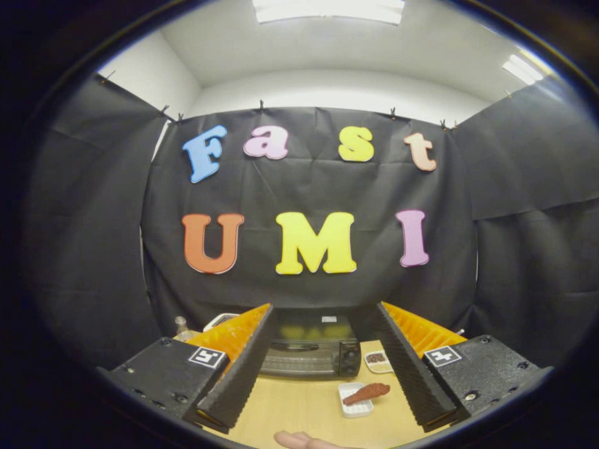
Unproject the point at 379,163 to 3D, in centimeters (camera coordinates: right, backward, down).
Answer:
(40.5, -94.6, -36.9)

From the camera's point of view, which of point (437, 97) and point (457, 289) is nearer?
point (457, 289)

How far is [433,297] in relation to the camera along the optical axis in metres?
0.776

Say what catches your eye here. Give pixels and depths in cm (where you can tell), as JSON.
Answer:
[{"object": "small white tray", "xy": [352, 406]}, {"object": "wooden table", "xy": [290, 408]}, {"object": "toaster oven", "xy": [310, 347], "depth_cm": 42.5}]

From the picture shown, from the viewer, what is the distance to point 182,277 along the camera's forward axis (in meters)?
0.842

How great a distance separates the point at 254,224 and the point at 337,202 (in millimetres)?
398

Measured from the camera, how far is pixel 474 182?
0.800 meters

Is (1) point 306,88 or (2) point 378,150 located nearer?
(2) point 378,150

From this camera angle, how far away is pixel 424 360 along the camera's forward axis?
0.055m

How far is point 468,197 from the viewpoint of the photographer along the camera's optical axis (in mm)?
837

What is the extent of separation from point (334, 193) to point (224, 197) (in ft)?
1.725

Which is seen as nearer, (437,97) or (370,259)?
(370,259)

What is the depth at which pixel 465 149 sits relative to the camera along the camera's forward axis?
0.849m

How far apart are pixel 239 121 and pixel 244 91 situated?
717 mm

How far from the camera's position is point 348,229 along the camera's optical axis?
891 mm

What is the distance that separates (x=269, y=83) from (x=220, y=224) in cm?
148.3

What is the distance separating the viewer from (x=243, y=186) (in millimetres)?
932

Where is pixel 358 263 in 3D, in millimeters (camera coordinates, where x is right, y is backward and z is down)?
(259, -852, 200)
